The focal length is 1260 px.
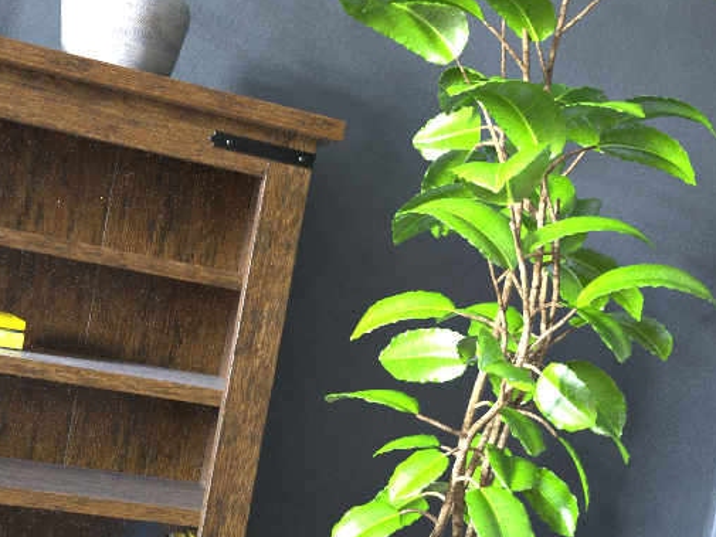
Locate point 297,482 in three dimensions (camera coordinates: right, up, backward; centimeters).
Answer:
(-14, -50, -294)

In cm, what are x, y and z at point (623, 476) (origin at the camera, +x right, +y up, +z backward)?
(69, -54, -319)

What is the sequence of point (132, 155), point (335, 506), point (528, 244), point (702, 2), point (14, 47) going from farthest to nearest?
1. point (702, 2)
2. point (335, 506)
3. point (132, 155)
4. point (14, 47)
5. point (528, 244)

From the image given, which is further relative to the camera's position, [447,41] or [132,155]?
[132,155]

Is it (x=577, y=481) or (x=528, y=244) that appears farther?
(x=577, y=481)

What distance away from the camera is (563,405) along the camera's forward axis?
6.82 feet

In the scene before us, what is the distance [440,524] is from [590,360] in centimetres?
113

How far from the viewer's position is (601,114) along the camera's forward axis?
8.10ft

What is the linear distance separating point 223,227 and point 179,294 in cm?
18

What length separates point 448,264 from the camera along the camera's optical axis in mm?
3033

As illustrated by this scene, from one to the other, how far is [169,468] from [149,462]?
0.15ft

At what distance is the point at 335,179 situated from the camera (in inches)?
116

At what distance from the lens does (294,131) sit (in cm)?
245

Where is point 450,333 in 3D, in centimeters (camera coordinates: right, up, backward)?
(18, -13, -248)

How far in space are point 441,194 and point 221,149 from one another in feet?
1.45

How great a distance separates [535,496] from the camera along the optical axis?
7.47ft

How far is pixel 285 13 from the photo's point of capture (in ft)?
9.54

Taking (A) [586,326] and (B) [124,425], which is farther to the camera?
(A) [586,326]

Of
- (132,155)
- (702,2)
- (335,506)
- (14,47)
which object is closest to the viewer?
(14,47)

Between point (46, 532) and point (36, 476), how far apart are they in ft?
0.82

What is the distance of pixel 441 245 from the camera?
9.93 feet

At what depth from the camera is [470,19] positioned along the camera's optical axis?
9.96 feet

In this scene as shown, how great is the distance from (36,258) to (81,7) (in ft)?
1.83
